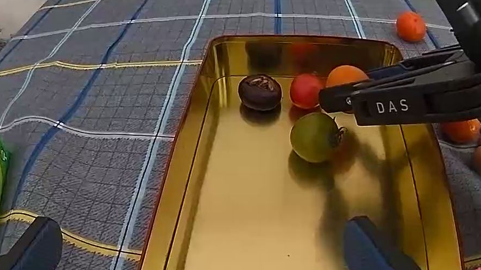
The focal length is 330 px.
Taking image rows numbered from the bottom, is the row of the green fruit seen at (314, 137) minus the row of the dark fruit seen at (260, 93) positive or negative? Negative
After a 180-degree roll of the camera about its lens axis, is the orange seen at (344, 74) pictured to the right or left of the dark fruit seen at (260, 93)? Left
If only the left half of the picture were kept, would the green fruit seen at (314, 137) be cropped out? Yes
